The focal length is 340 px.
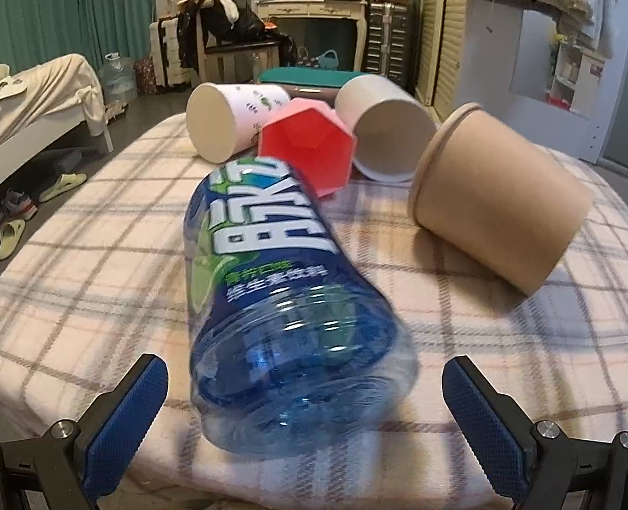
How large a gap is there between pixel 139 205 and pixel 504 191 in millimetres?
242

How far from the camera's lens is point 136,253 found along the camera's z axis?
19.2 centimetres

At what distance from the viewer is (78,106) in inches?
46.52

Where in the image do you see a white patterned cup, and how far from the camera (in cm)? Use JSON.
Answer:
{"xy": [230, 120], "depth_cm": 24.6}

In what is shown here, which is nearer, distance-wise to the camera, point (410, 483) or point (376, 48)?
point (410, 483)

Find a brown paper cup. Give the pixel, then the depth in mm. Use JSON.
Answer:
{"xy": [498, 200], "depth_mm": 146}

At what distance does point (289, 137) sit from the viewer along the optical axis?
0.679 ft

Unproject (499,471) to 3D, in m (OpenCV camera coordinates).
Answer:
(0.048, 0.055, 0.063)

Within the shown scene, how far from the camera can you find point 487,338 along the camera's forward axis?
15.0 cm

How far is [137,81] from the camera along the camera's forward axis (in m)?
2.316

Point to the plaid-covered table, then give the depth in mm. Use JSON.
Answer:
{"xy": [60, 282], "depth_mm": 170}

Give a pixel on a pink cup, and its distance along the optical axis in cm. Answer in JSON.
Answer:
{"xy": [312, 145], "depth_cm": 21.1}

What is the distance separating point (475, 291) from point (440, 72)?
1.840 metres

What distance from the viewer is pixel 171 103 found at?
6.949ft

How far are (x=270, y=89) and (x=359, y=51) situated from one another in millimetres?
2059

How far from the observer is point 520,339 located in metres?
0.148

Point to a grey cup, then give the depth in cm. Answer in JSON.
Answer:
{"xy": [386, 129], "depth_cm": 23.4}

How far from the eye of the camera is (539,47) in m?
2.054

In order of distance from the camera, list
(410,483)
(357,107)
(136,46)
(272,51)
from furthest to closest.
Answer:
(136,46) > (272,51) > (357,107) > (410,483)

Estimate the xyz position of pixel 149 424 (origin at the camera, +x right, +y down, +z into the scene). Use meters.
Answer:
(-0.051, 0.052, 0.086)

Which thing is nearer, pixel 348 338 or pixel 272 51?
pixel 348 338

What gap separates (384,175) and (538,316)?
0.523 ft
